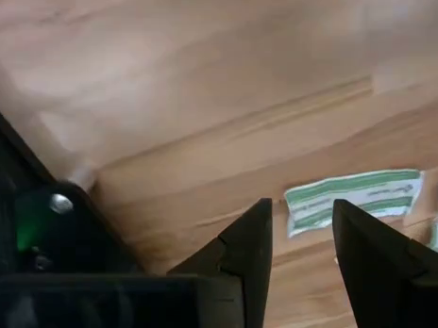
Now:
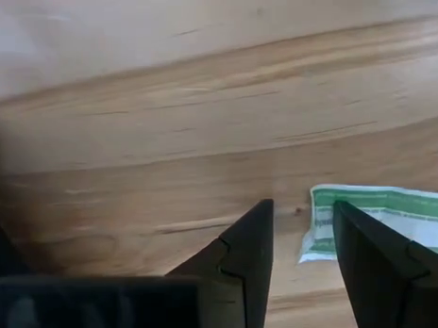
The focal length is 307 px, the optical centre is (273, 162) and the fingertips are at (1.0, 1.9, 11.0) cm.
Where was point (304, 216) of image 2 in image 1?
[284, 204]
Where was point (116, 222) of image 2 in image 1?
[172, 224]
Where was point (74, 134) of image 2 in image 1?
[144, 179]
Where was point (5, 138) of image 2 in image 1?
[106, 187]
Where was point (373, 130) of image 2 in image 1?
[314, 150]
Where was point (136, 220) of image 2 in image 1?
[183, 220]
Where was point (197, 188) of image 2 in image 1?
[218, 198]
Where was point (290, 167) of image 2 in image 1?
[270, 177]
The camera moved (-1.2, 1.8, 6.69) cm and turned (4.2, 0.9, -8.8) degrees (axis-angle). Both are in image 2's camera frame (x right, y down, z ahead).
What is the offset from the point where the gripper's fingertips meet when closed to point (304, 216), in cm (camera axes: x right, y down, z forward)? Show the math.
Same point in image 1: (284, 204)
Lens distortion: small
Corrected for the turn = (284, 204) rotated by (-4.2, -0.9, 8.8) degrees = (271, 228)
Shift in x = 271 - 304 = -33 px
Pixels from centre = 271 - 273 = -2 px
Depth = (focal length · move right - pixels from centre · move ahead) / shift = (307 · (-1.2) - (-2) · 6.69) / (-33) = (-368.4 - (-13.38)) / (-33) = -355.02 / (-33) = 10.8 cm
Right of the camera = (x - centre x) · depth / focal length = (304 - 273) · 10.8 / 307 = 1.1 cm
Down from the camera = (y - centre y) · depth / focal length = (216 - 162) · 10.8 / 307 = 1.9 cm
From the fingertips = (right, down, depth) - fingertips = (1.1, 1.9, 10.8) - (1.0, 1.9, 11.0) = (0.1, 0.0, -0.2) cm
Would closing now pinch that exact spot? yes
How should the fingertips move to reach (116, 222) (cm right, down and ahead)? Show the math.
Same point in image 1: (172, 224)
Lens distortion: small
Corrected for the turn = (172, 224) rotated by (-4.2, -0.9, 8.8) degrees = (155, 231)
Shift in x = 155 - 116 = 39 px
Pixels from centre = 155 - 273 = -118 px
Depth = (focal length · move right - pixels from centre · move ahead) / shift = (307 · (-1.2) - (-118) · 6.69) / 39 = (-368.4 - (-789.42)) / 39 = 421.02 / 39 = 10.8 cm
Right of the camera = (x - centre x) · depth / focal length = (116 - 273) · 10.8 / 307 = -5.5 cm
Down from the camera = (y - centre y) · depth / focal length = (222 - 162) · 10.8 / 307 = 2.1 cm
From the fingertips = (right, down, depth) - fingertips = (-5.5, 2.1, 10.8) - (1.0, 1.9, 11.0) = (-6.5, 0.2, -0.2) cm
Would closing now pinch that exact spot? no
